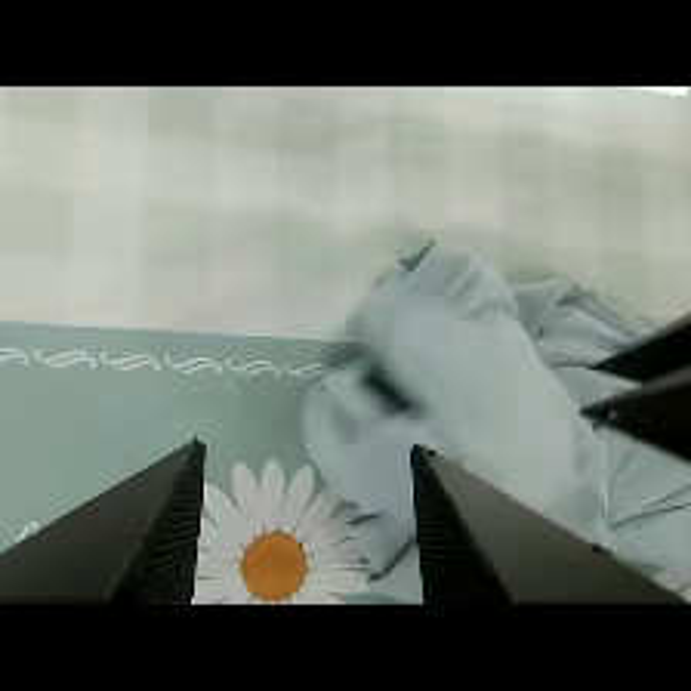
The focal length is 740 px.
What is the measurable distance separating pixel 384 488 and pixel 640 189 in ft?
0.944

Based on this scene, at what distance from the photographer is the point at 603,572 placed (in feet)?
0.255

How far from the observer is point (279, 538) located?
41.2 cm

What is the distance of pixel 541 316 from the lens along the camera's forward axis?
486mm

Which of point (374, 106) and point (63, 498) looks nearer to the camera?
point (63, 498)

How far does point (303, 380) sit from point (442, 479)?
0.328 metres

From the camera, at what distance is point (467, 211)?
0.483 meters

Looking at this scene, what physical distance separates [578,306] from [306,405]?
7.93 inches

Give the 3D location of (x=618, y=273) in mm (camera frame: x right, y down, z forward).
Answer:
(204, -58, 510)

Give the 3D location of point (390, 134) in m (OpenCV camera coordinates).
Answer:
(0.044, -0.144, 0.476)

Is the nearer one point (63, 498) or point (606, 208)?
point (63, 498)

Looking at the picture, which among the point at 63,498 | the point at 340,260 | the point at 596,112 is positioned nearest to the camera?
the point at 63,498

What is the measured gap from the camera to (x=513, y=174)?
0.498 m

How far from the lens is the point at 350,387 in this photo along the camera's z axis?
17.33 inches

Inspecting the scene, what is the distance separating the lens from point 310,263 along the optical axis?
0.445 metres

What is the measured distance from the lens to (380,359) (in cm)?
44.9

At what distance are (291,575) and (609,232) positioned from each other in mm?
316

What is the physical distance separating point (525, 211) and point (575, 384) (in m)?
0.120

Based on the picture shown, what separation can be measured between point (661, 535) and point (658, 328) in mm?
139

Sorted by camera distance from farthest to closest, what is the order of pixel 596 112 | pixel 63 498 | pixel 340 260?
pixel 596 112 > pixel 340 260 > pixel 63 498

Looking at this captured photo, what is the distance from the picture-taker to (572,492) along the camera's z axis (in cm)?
47.2

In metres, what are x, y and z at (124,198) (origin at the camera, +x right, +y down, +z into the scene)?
(-0.111, -0.090, 0.420)

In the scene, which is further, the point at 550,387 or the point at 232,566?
the point at 550,387
